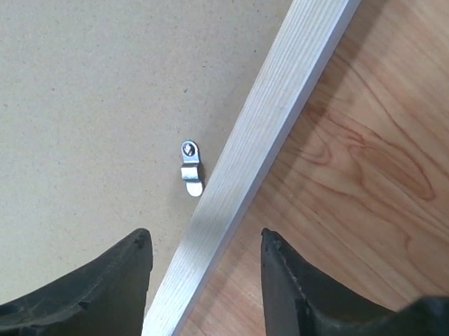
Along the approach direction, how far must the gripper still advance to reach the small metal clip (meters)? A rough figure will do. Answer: 0.04 meters.
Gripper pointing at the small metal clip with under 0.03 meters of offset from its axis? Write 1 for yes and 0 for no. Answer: 1
